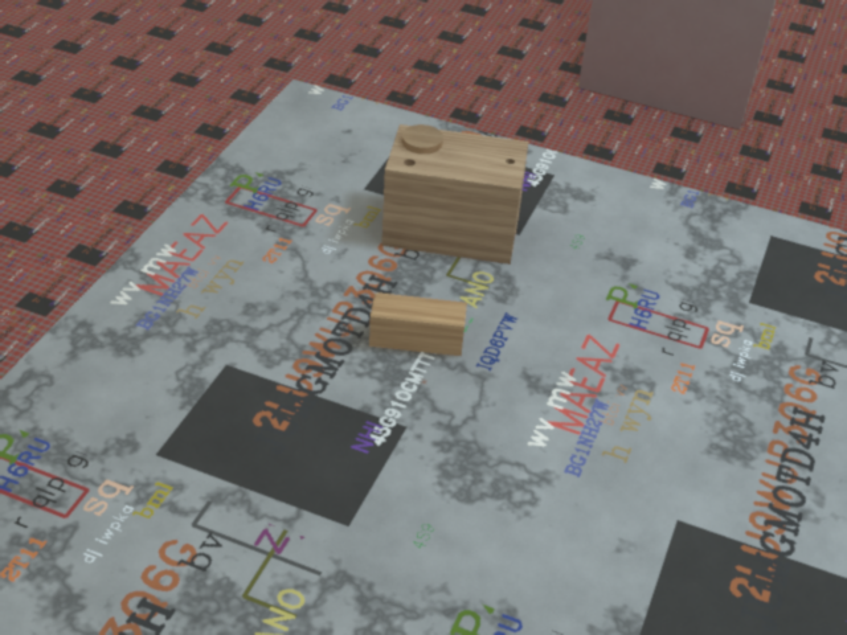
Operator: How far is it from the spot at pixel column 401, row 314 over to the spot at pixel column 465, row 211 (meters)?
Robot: 0.122 m
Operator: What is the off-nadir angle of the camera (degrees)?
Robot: 48 deg
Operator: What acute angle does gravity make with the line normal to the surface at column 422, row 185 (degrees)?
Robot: 90 deg
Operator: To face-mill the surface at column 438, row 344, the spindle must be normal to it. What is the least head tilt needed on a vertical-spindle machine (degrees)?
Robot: 90 deg
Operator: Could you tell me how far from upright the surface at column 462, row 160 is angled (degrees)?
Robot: 90 deg
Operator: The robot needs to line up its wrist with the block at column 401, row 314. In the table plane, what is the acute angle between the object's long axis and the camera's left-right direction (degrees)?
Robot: 6 deg
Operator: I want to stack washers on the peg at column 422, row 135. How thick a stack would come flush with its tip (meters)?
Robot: 0.007 m
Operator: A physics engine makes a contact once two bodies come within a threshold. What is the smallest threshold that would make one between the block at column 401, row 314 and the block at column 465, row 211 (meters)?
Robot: 0.092 m
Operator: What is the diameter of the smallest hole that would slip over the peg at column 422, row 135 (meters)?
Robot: 0.034 m
